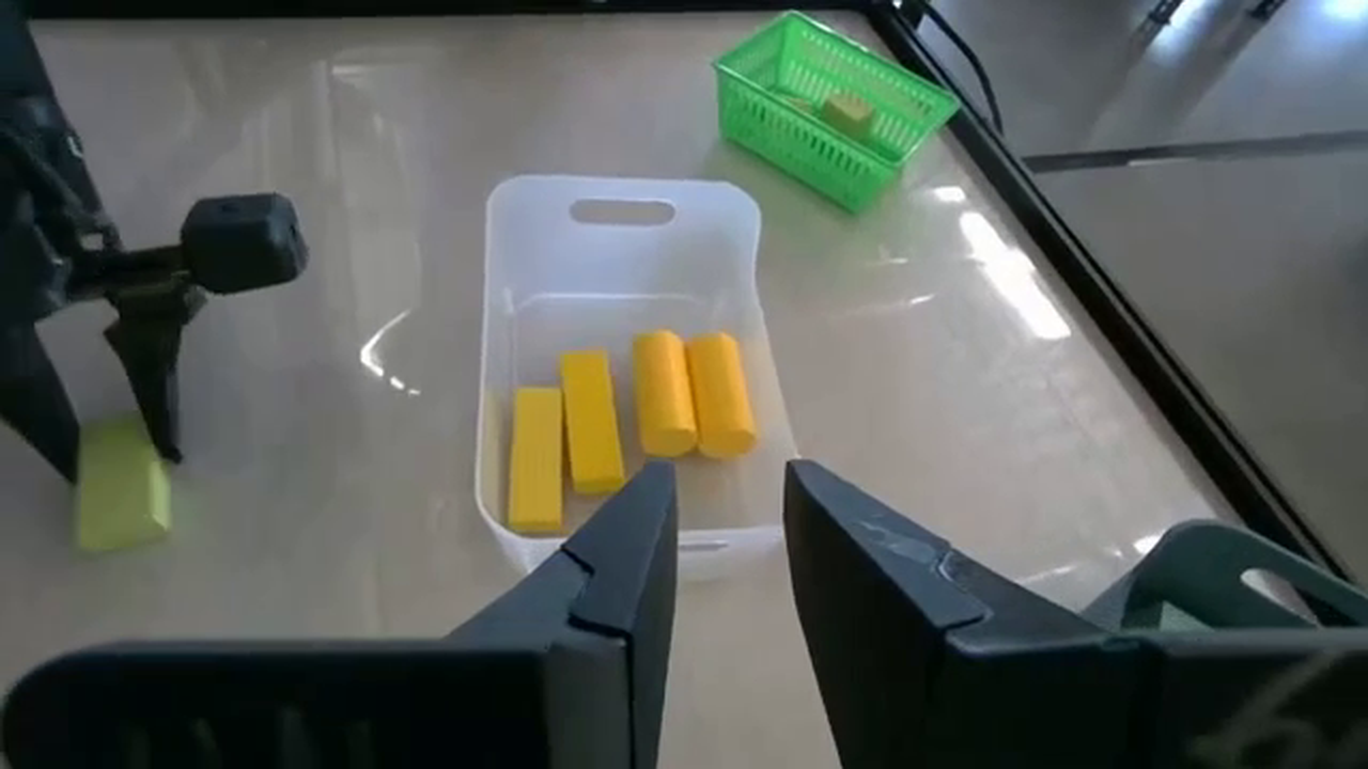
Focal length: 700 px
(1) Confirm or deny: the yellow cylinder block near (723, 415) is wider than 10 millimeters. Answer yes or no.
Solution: Yes.
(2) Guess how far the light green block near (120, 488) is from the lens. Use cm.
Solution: 29.5 centimeters.
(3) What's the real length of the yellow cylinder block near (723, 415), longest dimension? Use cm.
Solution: 6.6 centimeters.
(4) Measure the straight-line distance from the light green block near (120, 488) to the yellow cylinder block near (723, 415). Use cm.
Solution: 26.7 centimeters.
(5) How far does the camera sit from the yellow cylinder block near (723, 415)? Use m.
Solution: 0.344 meters.
